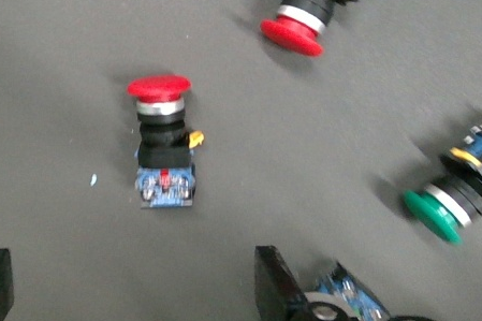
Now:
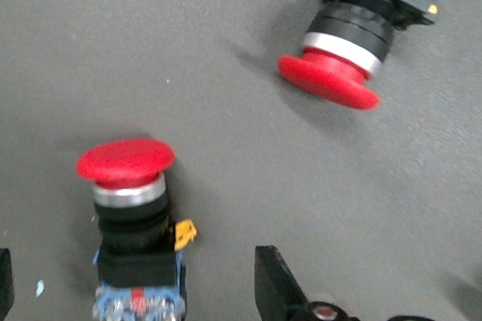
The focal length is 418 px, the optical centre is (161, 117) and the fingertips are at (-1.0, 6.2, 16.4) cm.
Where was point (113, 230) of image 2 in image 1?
[150, 130]
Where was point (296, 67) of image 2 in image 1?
[272, 28]
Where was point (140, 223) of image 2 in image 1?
[167, 126]
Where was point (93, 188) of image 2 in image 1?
[137, 103]
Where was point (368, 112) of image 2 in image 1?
[319, 59]
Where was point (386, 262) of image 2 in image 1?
[332, 165]
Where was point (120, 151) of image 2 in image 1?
[155, 80]
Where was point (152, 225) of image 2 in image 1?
[175, 128]
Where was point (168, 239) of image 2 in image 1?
[184, 139]
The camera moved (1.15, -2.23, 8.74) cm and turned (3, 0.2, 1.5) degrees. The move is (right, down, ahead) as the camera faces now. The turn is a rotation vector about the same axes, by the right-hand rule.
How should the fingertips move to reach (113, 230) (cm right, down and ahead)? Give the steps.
Match in image 1: (150, 130)
Lens distortion: small
With the camera's turn undone = (150, 130) rotated by (-3, -0.2, -1.5) degrees = (149, 152)
Shift in y = 152 - 230 = -78 px
Pixels from centre = 152 - 117 = 35 px
Depth = (focal length · move down - pixels from centre · move ahead) / shift = (418 · (-2.23) - 35 · 8.74) / (-78) = (-932.14 - 305.9) / (-78) = -1238.04 / (-78) = 15.9 cm
Right of the camera = (x - centre x) · depth / focal length = (113 - 161) · 15.9 / 418 = -1.8 cm
Down from the camera = (y - centre y) · depth / focal length = (230 - 117) · 15.9 / 418 = 4.3 cm
Offset = (right, down, depth) - fingertips = (-1.8, 4.3, 15.9) - (-1.0, 6.2, 16.4) = (-0.8, -1.9, -0.5) cm
If I closed now, would that point be between the fingertips? no
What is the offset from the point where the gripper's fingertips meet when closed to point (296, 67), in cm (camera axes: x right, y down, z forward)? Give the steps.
Match in image 1: (272, 28)
Lens distortion: small
With the camera's turn undone = (272, 28) rotated by (-3, -0.2, -1.5) degrees = (267, 48)
Shift in x = 267 - 296 = -29 px
Pixels from centre = 267 - 161 = 106 px
Depth = (focal length · move right - pixels from centre · move ahead) / shift = (418 · 1.15 - 106 · 8.74) / (-29) = (480.7 - 926.44) / (-29) = -445.74 / (-29) = 15.4 cm
Right of the camera = (x - centre x) · depth / focal length = (296 - 161) · 15.4 / 418 = 5.0 cm
Down from the camera = (y - centre y) · depth / focal length = (67 - 117) · 15.4 / 418 = -1.8 cm
Offset = (right, down, depth) - fingertips = (5.0, -1.8, 15.4) - (-1.0, 6.2, 16.4) = (6.0, -8.0, -1.0) cm
If I closed now, would that point be between the fingertips? no
